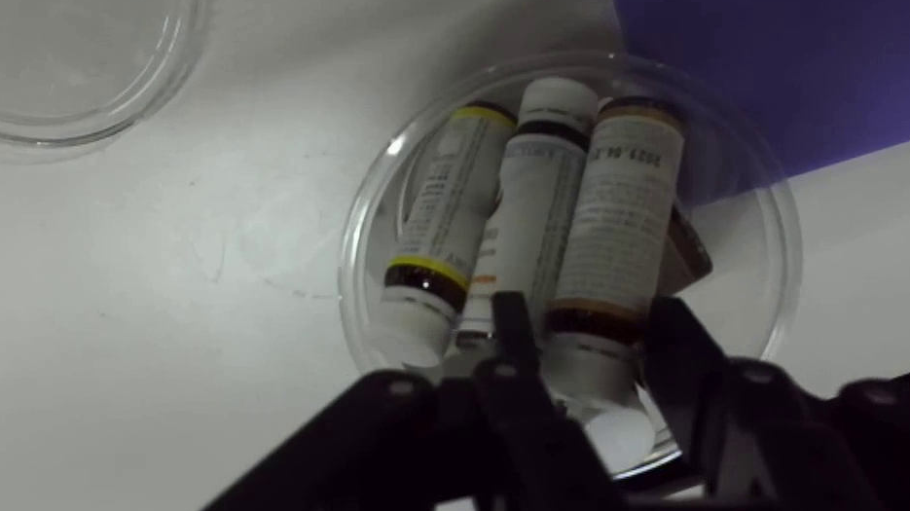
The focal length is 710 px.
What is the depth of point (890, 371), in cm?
28.1
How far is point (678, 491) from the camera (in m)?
0.298
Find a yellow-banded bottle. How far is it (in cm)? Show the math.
Pixel: (447, 209)
Opposite edges: (405, 223), (478, 245)
Apparent size = sqrt((478 - 405)**2 + (245 - 223)**2) = 76 px
Physical size ~ 2.2 cm
Depth = focal length * physical size / apparent size = 710 * 2.2 / 76 = 20.6 cm
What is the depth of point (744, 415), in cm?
11.2
